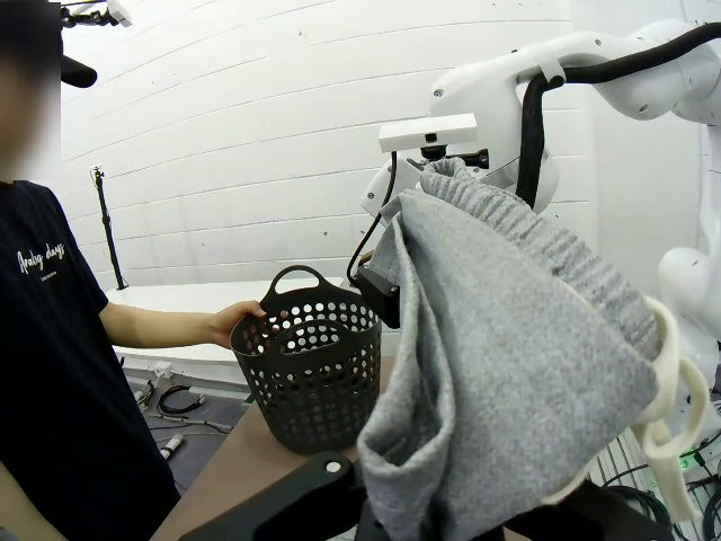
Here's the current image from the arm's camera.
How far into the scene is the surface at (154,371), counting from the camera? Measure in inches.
Approximately 86.7 in.
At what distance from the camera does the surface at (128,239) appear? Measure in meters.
Approximately 1.975 m.
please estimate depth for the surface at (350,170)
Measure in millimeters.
Approximately 1676 mm.
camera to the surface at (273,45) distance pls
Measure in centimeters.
Approximately 157.9 cm.
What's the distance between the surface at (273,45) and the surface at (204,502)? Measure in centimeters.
Approximately 173.5 cm.
